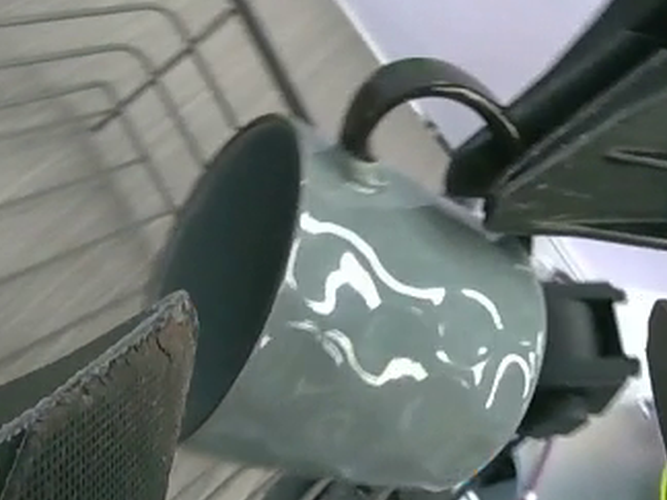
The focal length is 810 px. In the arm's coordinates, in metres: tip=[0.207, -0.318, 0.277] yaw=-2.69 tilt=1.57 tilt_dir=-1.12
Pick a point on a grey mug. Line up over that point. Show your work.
Grey mug: pixel (373, 330)
Where the gripper would land: (254, 392)
Gap right in the picture ≈ 0.018 m
Gap up in the picture ≈ 0.017 m
Picture right, in the arm's axes = (cos(yaw), sin(yaw)) = (cos(-2.69), sin(-2.69)) = (-0.900, -0.436)
Picture up, in the arm's axes = (-sin(yaw), cos(yaw)) = (0.436, -0.900)
Move = gap right × picture right + gap up × picture up = 0.018 × (-0.900, -0.436) + 0.017 × (0.436, -0.900) = (-0.009, -0.023) m
Goal = tip + move = (0.207, -0.318) + (-0.009, -0.023) = (0.198, -0.341) m
Length of the move = √((-0.009)² + (-0.023)²) = 0.025 m
Lined up before the move (within 0.02 m)? 0.025 ≥ 0.02, so no
